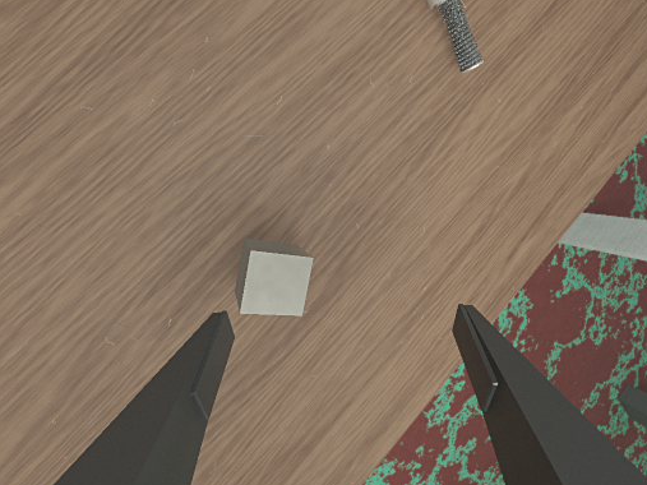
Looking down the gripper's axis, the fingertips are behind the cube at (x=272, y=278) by 0.038 m.
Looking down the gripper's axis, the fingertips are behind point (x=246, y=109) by 0.099 m.
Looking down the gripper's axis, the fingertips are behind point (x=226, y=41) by 0.108 m.
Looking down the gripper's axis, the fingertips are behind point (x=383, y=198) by 0.109 m.
